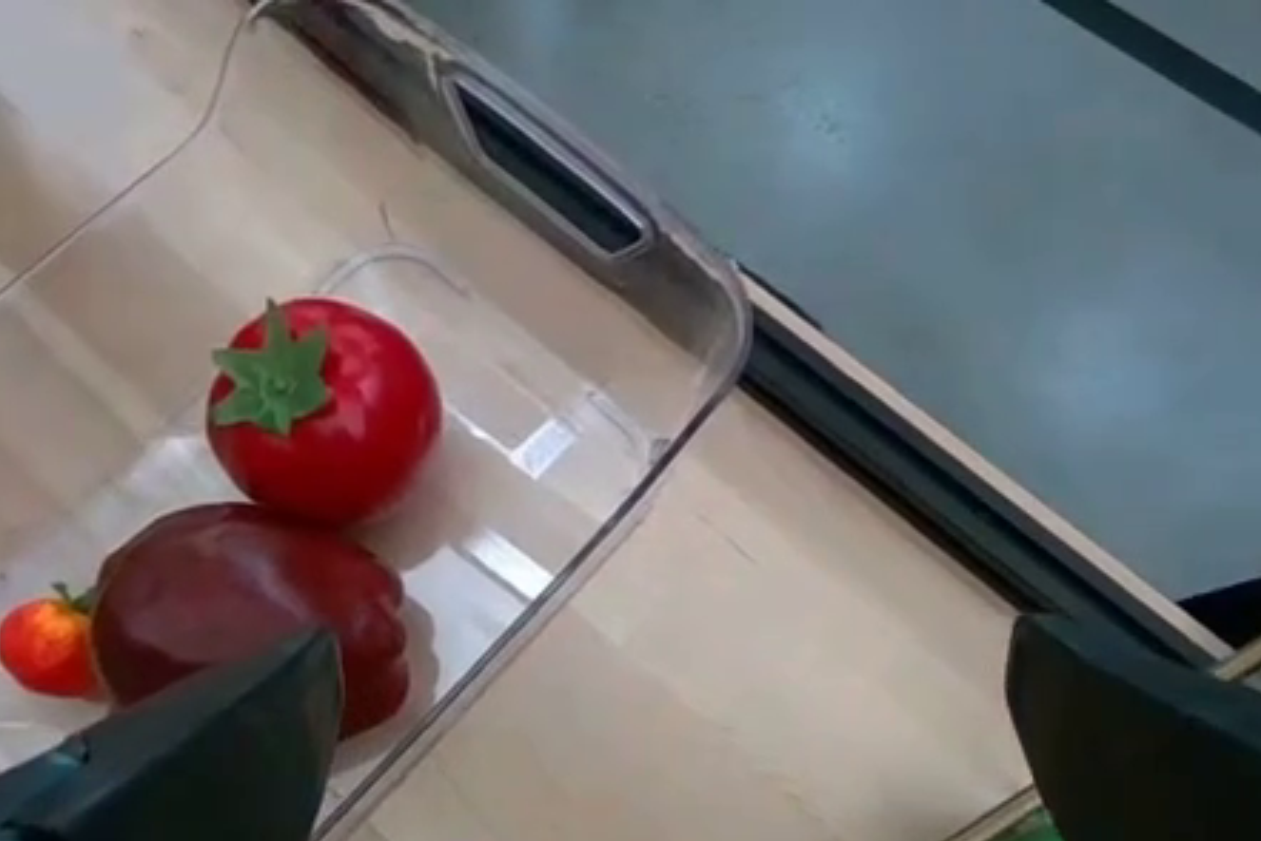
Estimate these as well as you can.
Looking at the picture, would you say the tomato @ [47, 651] is left or right of the red tomato-like fruit @ [326, 403]?
Answer:
Left
Is the red tomato-like fruit @ [326, 403] too wide to fit between gripper fingers opened all the way to 1 inch? Reply YES or NO.
Answer:
YES
If the robot picked up the tomato @ [47, 651] and carried it over to the red tomato-like fruit @ [326, 403], would it move up or down in the image?
Answer:
Up
